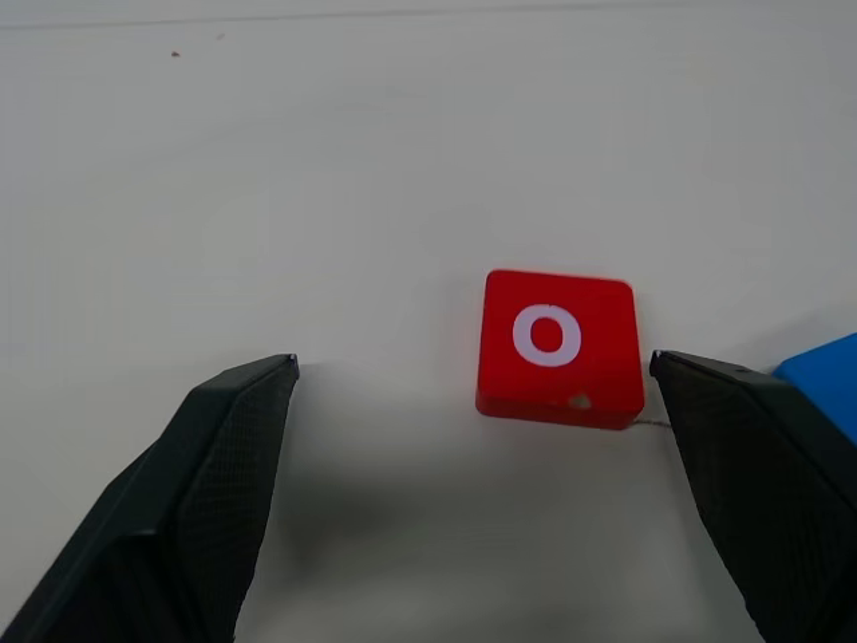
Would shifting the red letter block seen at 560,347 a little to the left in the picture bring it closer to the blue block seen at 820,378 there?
no

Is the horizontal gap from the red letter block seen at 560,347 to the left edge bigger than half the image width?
yes

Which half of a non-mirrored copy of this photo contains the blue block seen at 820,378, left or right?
right

